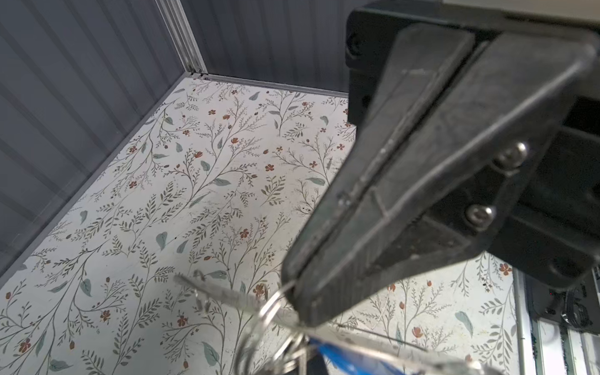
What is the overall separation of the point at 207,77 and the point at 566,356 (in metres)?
0.805

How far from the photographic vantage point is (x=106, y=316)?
38.4 centimetres

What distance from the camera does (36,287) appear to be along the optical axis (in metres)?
0.420

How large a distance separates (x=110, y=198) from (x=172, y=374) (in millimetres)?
319

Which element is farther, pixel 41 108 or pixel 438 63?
pixel 41 108

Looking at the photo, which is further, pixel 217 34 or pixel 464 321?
pixel 217 34

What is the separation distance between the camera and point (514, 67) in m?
0.066

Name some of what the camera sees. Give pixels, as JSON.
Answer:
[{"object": "blue key", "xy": [368, 368]}]

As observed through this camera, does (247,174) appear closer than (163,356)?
No

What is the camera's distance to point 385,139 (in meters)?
0.067

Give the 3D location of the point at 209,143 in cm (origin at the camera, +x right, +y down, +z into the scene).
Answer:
(-17.9, -8.1, 56.3)

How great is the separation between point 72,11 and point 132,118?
0.666 feet

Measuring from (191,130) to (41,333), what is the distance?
0.387 meters

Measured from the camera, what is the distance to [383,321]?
1.129ft

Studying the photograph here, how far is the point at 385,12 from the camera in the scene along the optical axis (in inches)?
3.75

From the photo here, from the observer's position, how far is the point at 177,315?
0.374m

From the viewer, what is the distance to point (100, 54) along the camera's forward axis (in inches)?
21.65

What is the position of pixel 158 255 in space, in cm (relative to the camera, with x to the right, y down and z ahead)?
(-21.8, 9.9, 43.1)
